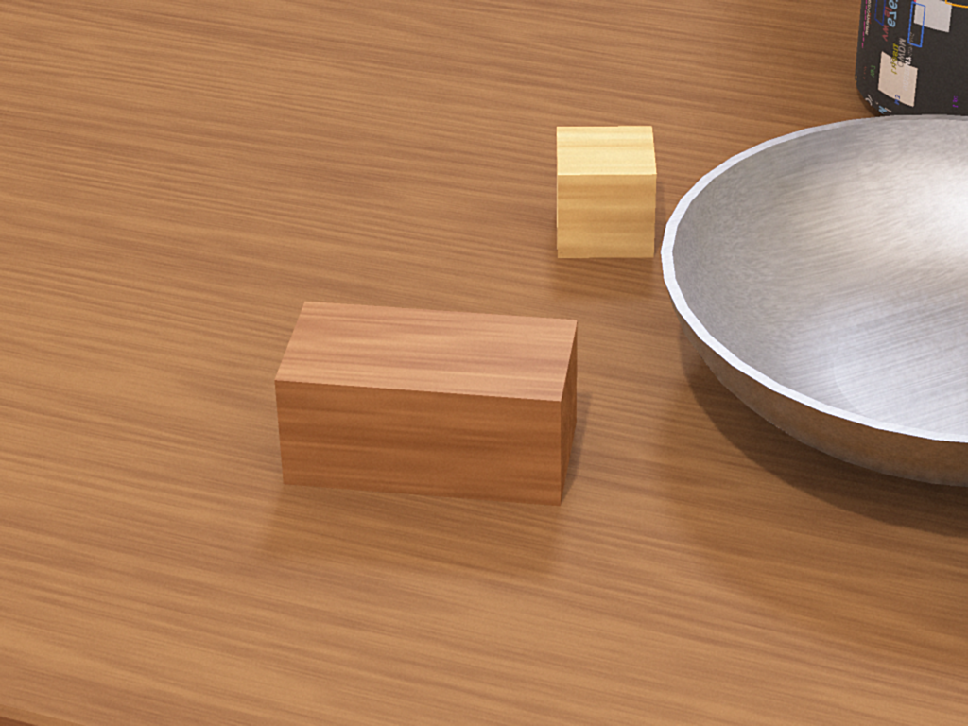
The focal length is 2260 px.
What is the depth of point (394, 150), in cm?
77.4
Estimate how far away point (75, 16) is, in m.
0.863
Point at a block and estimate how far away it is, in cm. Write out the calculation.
Location: (605, 192)
Edges: (606, 127), (606, 257)
Apparent size = 257 - 127 = 130 px
True size ≈ 4.2 cm
Distance = focal length · true size / apparent size = 2260 · 4.2 / 130 = 73.0 cm
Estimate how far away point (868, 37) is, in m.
0.775
